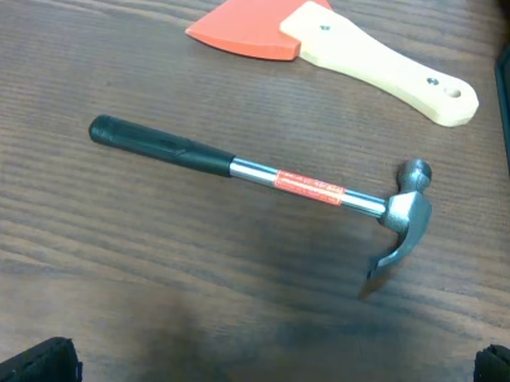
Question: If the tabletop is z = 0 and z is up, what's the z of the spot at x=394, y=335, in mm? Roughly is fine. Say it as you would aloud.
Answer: Zero millimetres

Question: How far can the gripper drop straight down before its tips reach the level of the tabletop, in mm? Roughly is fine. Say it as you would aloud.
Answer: Eighty-two millimetres

